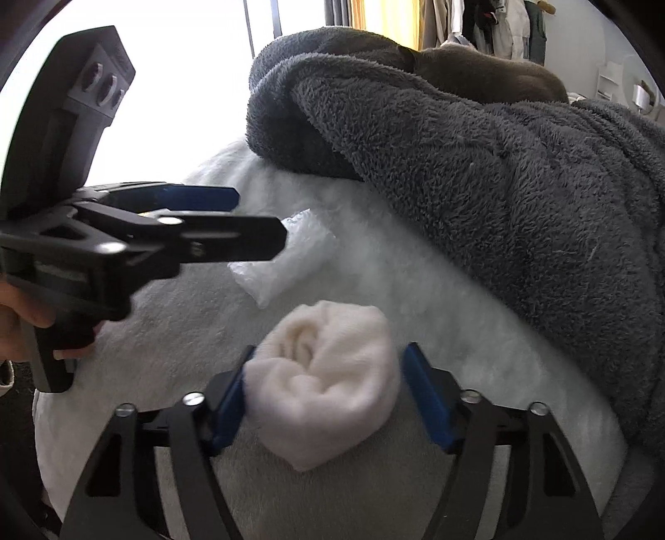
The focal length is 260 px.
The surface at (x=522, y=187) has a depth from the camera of 0.111 m.
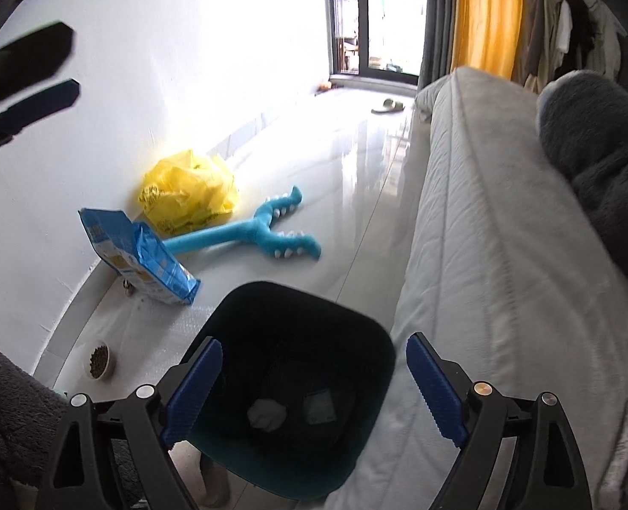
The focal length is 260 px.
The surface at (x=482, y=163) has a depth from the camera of 0.231 m.
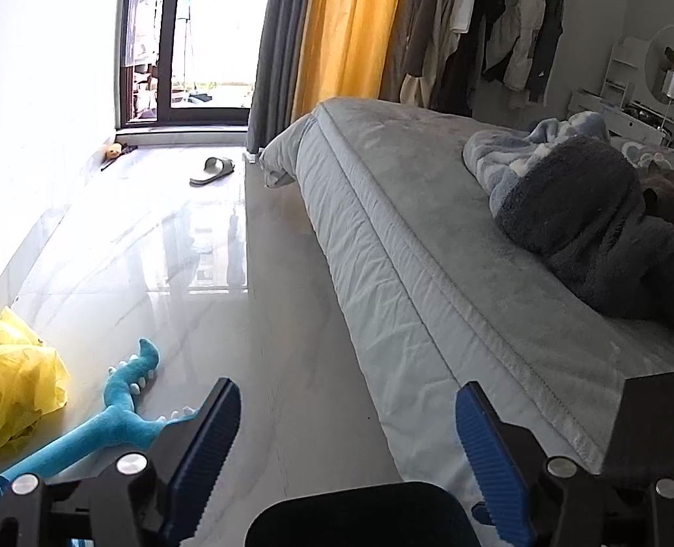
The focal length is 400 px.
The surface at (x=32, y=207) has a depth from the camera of 0.946 m.
